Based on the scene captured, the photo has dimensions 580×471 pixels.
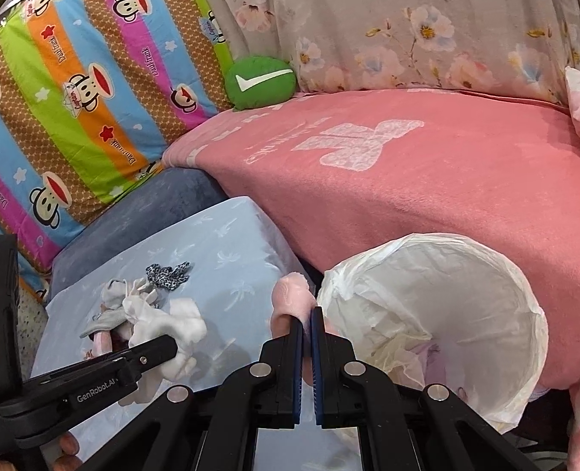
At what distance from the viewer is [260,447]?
0.578 ft

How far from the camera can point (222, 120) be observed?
111.2 centimetres

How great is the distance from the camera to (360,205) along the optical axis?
39.3 cm

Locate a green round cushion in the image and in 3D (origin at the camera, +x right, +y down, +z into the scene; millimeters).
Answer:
[261,80], at (-149, -745, 1117)

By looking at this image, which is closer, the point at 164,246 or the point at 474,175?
the point at 474,175

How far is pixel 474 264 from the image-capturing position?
25.7cm

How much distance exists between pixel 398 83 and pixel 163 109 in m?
0.974

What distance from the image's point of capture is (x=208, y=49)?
101.7cm

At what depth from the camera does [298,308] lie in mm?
116

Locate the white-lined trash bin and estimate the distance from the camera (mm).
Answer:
(455, 317), 314 mm

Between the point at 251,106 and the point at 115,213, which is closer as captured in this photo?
the point at 115,213

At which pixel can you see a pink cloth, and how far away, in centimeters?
(291, 296), 12.3 centimeters

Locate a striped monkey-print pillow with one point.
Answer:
(84, 86)

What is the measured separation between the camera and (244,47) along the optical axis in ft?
3.629

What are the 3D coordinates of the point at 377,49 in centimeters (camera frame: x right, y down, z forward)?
(30.2, -69.5, 76.1)

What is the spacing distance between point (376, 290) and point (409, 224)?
107mm

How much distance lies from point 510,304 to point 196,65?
1.375m

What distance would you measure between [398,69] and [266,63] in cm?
66.1

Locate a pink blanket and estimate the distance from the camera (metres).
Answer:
(413, 172), 0.368 metres

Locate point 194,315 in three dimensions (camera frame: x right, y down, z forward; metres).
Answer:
(-0.076, 0.062, 0.193)

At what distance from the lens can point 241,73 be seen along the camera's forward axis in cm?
111.8
